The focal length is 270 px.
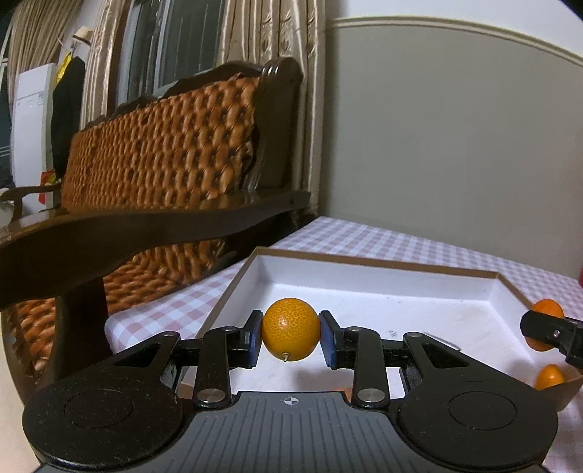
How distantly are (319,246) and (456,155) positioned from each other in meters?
0.37

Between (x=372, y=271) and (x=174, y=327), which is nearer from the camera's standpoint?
(x=174, y=327)

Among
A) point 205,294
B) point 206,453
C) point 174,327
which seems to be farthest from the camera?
point 205,294

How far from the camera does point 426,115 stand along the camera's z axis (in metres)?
0.50

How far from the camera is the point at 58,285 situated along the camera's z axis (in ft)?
0.62

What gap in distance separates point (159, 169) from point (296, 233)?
1.424 ft

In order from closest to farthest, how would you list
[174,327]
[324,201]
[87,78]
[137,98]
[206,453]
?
[206,453] < [174,327] < [324,201] < [137,98] < [87,78]

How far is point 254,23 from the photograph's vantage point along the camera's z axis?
54.0 centimetres

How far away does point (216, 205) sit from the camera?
1.349ft

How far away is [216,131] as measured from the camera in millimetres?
558

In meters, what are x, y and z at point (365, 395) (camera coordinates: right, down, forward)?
(0.019, 0.037, 0.061)

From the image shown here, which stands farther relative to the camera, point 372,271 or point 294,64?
point 294,64

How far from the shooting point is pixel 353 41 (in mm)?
519

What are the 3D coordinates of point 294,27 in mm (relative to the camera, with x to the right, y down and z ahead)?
(7, -562, 515)

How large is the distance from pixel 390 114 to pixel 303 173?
10.06 inches

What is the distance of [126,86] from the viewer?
4.131 ft

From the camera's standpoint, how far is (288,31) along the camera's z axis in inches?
20.72

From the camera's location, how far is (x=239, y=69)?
0.57m

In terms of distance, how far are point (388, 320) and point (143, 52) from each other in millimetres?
1979

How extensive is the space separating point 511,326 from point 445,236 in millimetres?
349

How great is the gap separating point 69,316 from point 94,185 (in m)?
0.96

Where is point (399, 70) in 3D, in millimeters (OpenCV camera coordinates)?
(248, -417, 493)

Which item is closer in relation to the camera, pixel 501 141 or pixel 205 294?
pixel 205 294
